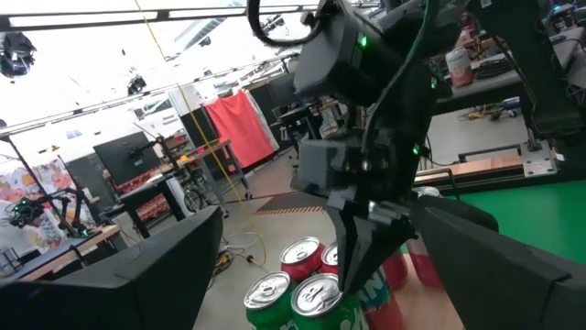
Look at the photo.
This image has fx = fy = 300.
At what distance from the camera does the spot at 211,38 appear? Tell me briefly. Maybe 15.9 ft.
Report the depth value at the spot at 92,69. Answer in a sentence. It's 13.5 ft away.
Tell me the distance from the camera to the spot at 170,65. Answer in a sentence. It's about 15.3 ft away.
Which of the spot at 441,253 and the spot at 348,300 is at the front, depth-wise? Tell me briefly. Closer: the spot at 441,253
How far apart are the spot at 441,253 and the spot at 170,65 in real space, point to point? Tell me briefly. Roughly 17.2 ft.
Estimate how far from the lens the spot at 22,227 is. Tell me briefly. Looks like 9.3 ft.
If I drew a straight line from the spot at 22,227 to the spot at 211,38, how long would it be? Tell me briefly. ~11.9 ft
